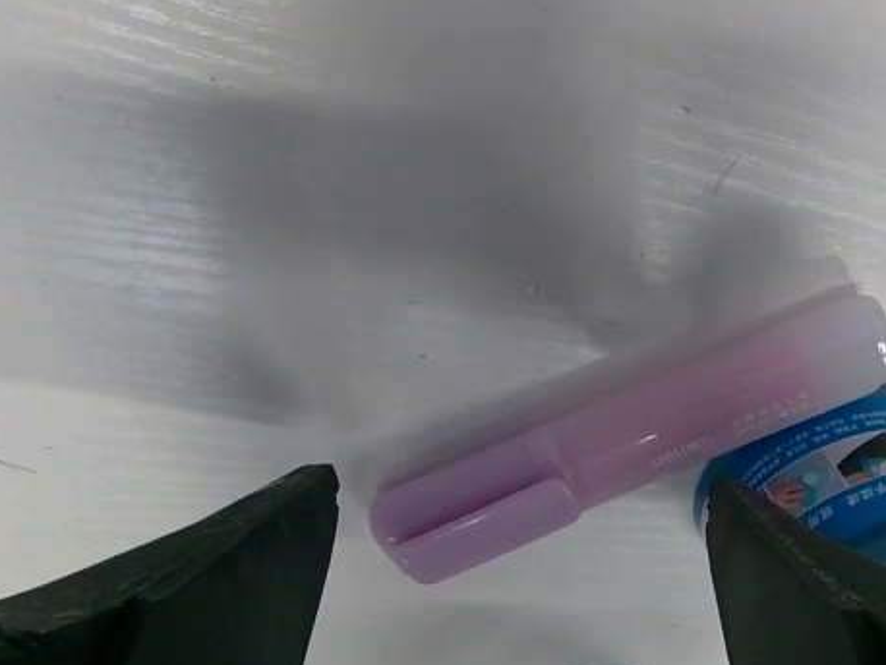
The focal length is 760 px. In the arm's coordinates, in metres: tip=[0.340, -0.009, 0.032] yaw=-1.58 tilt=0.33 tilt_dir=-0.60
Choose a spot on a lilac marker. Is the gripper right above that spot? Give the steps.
Lilac marker: at (480, 505)
Where the gripper would land: (506, 445)
Gap right in the picture ≈ -0.007 m
Gap up in the picture ≈ -0.011 m
Picture right, in the arm's axes = (cos(yaw), sin(yaw)) = (cos(-1.58), sin(-1.58)) = (-0.009, -1.000)
Picture up, in the arm's axes = (-sin(yaw), cos(yaw)) = (1.000, -0.009)
Move = gap right * picture right + gap up * picture up = -0.007 * (-0.009, -1.000) + (-0.011) * (1.000, -0.009) = (-0.011, 0.007) m
Goal = tip + move = (0.340, -0.009) + (-0.011, 0.007) = (0.329, -0.002) m
Length of the move = sqrt((-0.011)^2 + 0.007^2) = 0.013 m
Lined up (within 0.02 m)? 0.013 < 0.02, so yes
